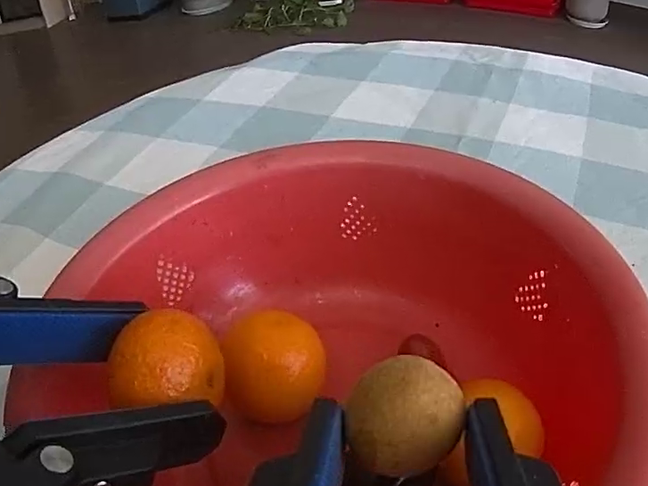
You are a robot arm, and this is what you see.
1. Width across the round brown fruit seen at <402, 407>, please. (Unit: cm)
2.8
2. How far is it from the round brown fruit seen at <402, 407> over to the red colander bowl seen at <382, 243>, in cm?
11.8
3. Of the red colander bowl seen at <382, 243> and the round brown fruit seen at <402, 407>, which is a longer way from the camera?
red colander bowl
